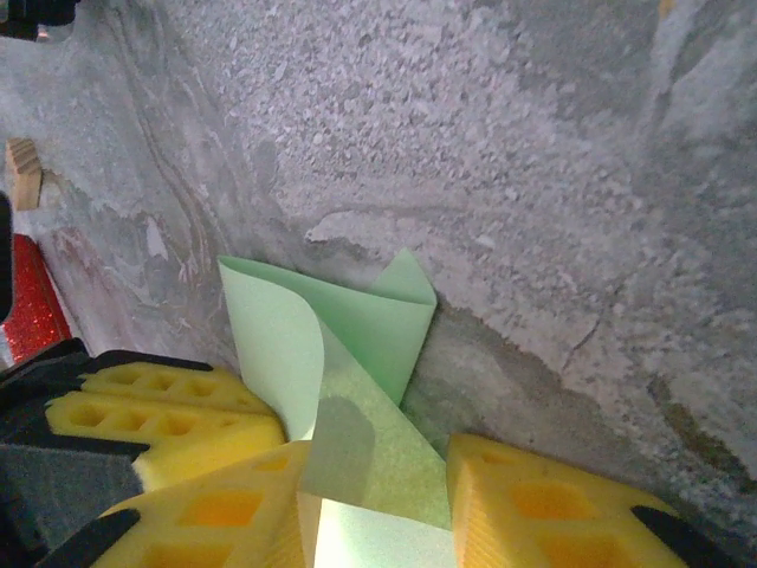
What gripper opening do I need for the small wooden block located at (21,160)? -> 22 mm
I'd like to know which is nearer the camera: the small wooden block located at (21,160) or the paper located at (292,337). -> the paper
What is the true 3D distance from the paper located at (292,337) to the small wooden block located at (21,160)? -> 322 mm
